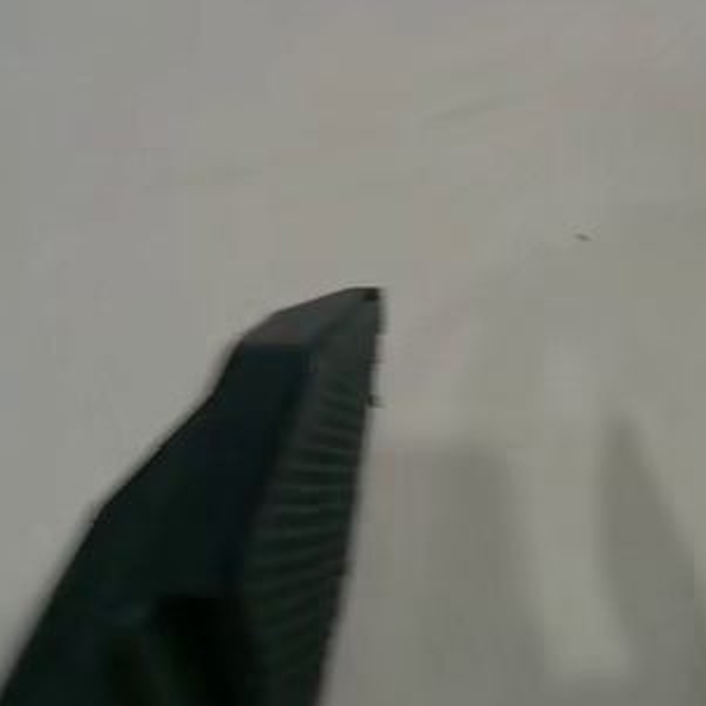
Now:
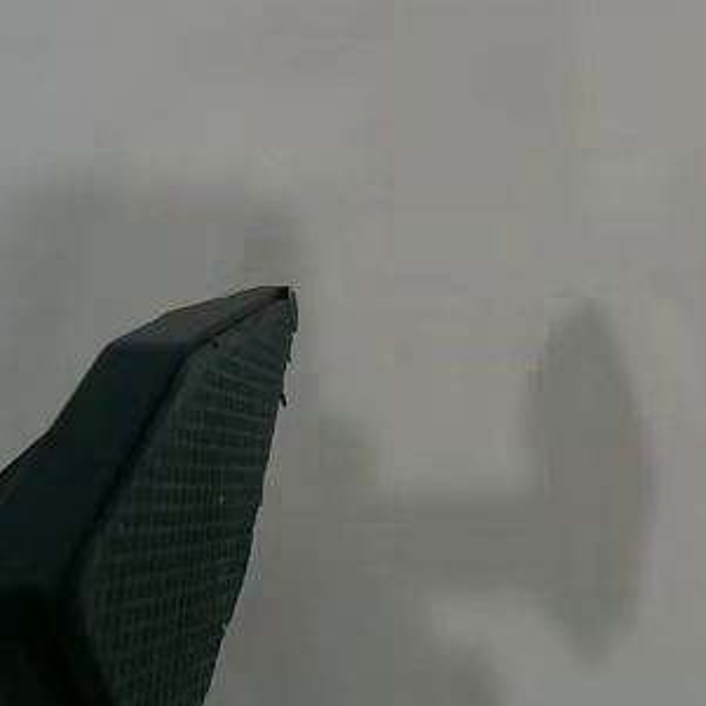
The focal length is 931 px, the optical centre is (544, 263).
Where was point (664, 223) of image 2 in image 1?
[692, 439]
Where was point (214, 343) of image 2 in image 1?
on the gripper
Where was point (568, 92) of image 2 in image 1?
[615, 322]
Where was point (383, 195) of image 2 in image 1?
[433, 407]
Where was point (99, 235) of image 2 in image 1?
hidden
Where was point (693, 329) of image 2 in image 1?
out of view
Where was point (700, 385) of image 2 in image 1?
out of view
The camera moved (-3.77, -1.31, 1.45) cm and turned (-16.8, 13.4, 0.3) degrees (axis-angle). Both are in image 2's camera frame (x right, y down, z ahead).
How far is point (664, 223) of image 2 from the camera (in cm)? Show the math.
Same point in image 1: (692, 439)
Lens distortion: small
With the camera's turn undone = (692, 439) rotated by (16.8, -13.4, -0.3) degrees = (471, 162)
Shift in x = 471 − 664 = -193 px
Pixels from centre = 471 − 544 = -73 px
Depth = (focal length × move right − pixels from centre × move ahead) ÷ shift = (931 × (-3.77) − (-73) × 1.45) ÷ (-193) = (-3509.87 − (-105.85)) ÷ (-193) = -3404.02 ÷ (-193) = 17.6 cm
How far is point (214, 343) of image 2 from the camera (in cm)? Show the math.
Same point in image 1: it moves with the camera, so can't triangulate
Depth ≈ 8.1 cm
